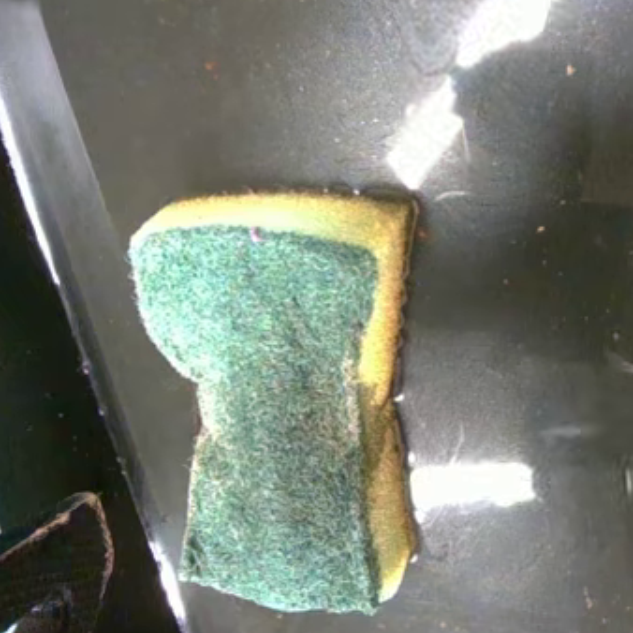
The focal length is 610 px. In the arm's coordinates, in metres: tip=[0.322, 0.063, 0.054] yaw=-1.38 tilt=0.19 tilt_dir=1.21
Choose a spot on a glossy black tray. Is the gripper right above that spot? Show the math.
Glossy black tray: at (588, 253)
Spot straight below the gripper: (433, 377)
Offset right in the picture: about 0.033 m
Offset up in the picture: about 0.032 m
Picture right, in the arm's axes = (cos(yaw), sin(yaw)) = (cos(-1.38), sin(-1.38)) = (0.190, -0.982)
Picture up, in the arm's axes = (-sin(yaw), cos(yaw)) = (0.982, 0.190)
Move = offset right * picture right + offset up * picture up = 0.033 * (0.190, -0.982) + 0.032 * (0.982, 0.190) = (0.038, -0.026) m
New position = tip + move = (0.322, 0.063) + (0.038, -0.026) = (0.360, 0.037) m
Length of the move = sqrt(0.038^2 + (-0.026)^2) = 0.046 m
Lined up (within 0.02 m)? 0.046 >= 0.02, so no
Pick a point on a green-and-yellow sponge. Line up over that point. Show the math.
Green-and-yellow sponge: at (291, 422)
Spot straight below the gripper: (433, 377)
Offset right in the picture: about -0.028 m
Offset up in the picture: about -0.001 m
Picture right, in the arm's axes = (cos(yaw), sin(yaw)) = (cos(-1.38), sin(-1.38)) = (0.190, -0.982)
Picture up, in the arm's axes = (-sin(yaw), cos(yaw)) = (0.982, 0.190)
Move = offset right * picture right + offset up * picture up = -0.028 * (0.190, -0.982) + (-0.001) * (0.982, 0.190) = (-0.006, 0.027) m
New position = tip + move = (0.322, 0.063) + (-0.006, 0.027) = (0.316, 0.090) m
Length of the move = sqrt((-0.006)^2 + 0.027^2) = 0.028 m
Lined up before the move (within 0.02 m)? 0.028 >= 0.02, so no
